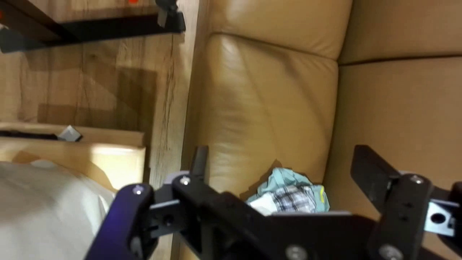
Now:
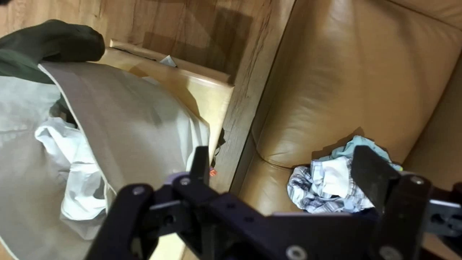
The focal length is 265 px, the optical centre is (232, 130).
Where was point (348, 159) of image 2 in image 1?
[273, 194]
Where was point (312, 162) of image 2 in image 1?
hidden
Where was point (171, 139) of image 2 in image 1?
[79, 226]
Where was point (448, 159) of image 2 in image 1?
hidden
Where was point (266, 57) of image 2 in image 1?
[179, 106]
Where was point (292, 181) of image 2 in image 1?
hidden
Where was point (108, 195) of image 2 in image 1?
out of view
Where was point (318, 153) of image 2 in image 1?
[246, 194]
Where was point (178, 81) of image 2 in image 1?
[79, 156]
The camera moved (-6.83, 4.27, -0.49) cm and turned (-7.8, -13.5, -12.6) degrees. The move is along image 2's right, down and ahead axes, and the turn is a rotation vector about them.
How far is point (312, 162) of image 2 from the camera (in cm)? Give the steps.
Match in image 1: hidden, so can't triangulate
Depth ≈ 85.7 cm
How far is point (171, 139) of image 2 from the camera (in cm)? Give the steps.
Match in image 1: (79, 226)
Lens distortion: small
Corrected for the turn = (79, 226) rotated by (7.8, 13.5, 12.6) degrees = (145, 155)
Disparity in x = 145 − 171 = -26 px
Pixels from centre = 145 − 232 = -87 px
Depth = (focal length × move right − pixels from centre × move ahead) ÷ disparity = (265 × (-6.83) − (-87) × (-0.49)) ÷ (-26) = (-1809.95 − 42.63) ÷ (-26) = -1852.58 ÷ (-26) = 71.3 cm
